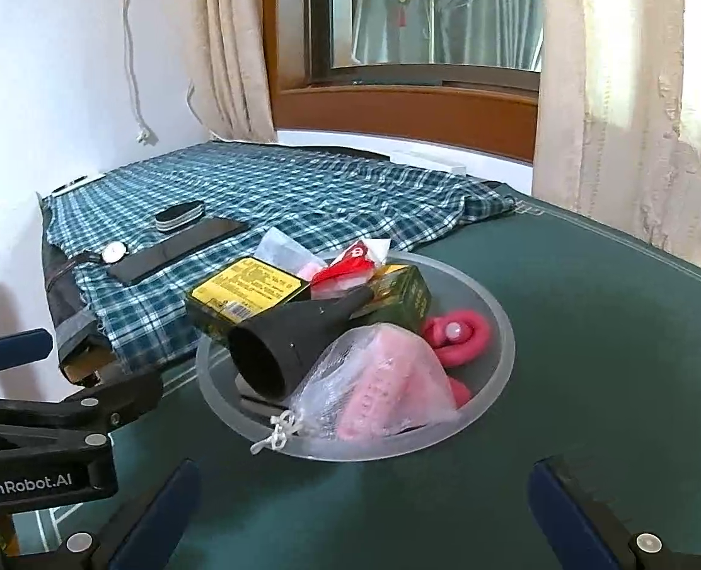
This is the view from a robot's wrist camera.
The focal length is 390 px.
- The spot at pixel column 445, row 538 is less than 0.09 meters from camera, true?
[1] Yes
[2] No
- 2
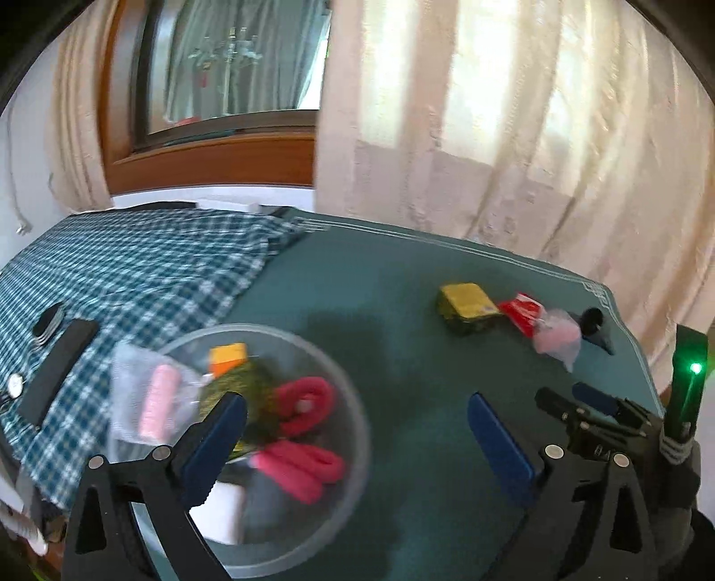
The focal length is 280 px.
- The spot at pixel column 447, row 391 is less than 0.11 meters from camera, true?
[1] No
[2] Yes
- 1
